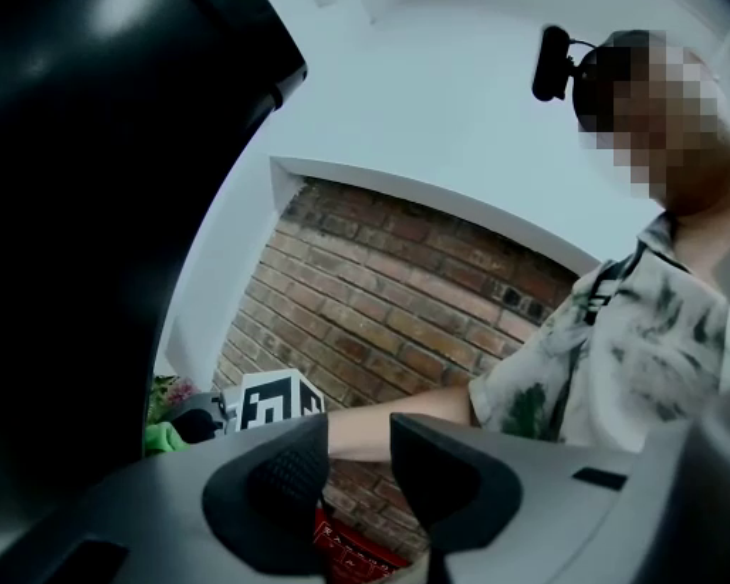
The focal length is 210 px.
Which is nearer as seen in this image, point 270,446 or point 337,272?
point 270,446

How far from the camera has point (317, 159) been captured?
1.501 feet

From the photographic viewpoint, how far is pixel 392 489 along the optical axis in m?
0.411

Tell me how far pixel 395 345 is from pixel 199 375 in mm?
625

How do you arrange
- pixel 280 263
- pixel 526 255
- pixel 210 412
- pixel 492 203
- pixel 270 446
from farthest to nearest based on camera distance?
pixel 280 263, pixel 526 255, pixel 492 203, pixel 210 412, pixel 270 446

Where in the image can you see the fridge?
(33, 225)

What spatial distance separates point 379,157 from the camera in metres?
0.406

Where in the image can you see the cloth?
(162, 438)

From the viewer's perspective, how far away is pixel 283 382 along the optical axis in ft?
0.567

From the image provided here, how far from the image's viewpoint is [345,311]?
1.715 feet

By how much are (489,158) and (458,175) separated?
0.265 feet

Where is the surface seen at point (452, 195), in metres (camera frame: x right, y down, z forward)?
(0.163, -0.182, 0.369)

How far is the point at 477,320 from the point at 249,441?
0.482 meters

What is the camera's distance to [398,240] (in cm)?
52.0

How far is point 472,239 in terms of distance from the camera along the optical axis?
471mm

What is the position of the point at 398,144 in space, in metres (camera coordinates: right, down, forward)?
(0.071, -0.312, 0.402)

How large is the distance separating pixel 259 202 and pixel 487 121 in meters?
0.620

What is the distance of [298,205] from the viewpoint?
62.5cm

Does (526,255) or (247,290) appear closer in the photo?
(526,255)
